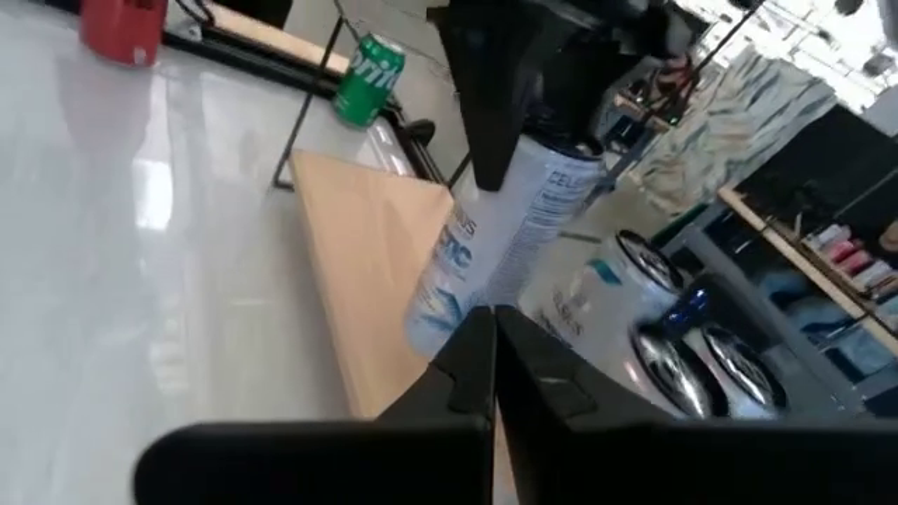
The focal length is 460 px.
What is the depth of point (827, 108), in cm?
338.4
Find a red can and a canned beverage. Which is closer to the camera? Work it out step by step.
Red can: pixel (122, 23), depth: about 43.6 cm
Canned beverage: pixel (379, 58), depth: about 58.7 cm
Depths: 43.6 < 58.7
Answer: red can
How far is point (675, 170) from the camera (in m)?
4.11
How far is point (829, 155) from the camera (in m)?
3.08
